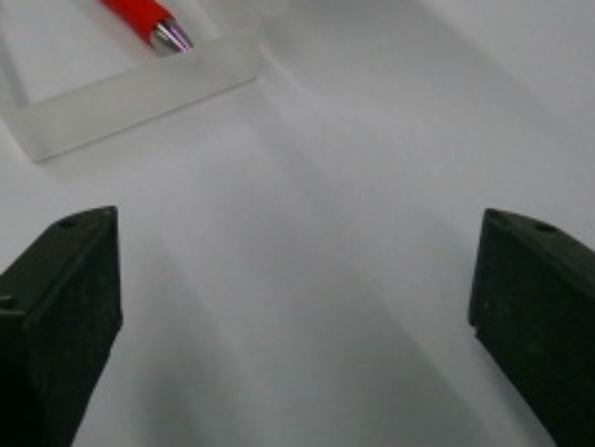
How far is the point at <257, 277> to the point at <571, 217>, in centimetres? Best guess: 7.7 centimetres.
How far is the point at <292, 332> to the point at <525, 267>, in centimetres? Best guess: 5.2 centimetres.
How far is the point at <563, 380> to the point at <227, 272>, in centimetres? Best guess: 7.1 centimetres.
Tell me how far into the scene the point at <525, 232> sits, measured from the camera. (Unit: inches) The depth is 3.4 inches.
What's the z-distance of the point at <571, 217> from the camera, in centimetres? Looks like 13.8 centimetres.
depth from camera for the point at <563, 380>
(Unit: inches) 3.0 inches, roughly.
